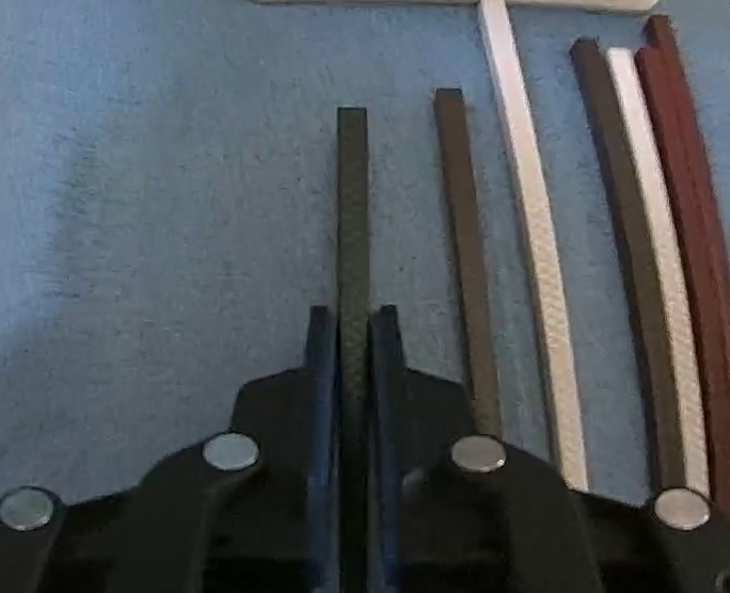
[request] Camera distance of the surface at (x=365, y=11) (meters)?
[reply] about 0.168 meters
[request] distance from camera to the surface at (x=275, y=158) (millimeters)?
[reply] about 153 millimeters
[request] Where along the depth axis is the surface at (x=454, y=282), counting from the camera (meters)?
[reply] about 0.148 meters
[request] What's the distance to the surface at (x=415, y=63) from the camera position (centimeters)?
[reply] about 16.4 centimeters
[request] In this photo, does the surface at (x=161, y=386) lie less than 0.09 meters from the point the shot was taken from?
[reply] no
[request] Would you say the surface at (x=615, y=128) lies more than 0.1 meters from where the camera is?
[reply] yes
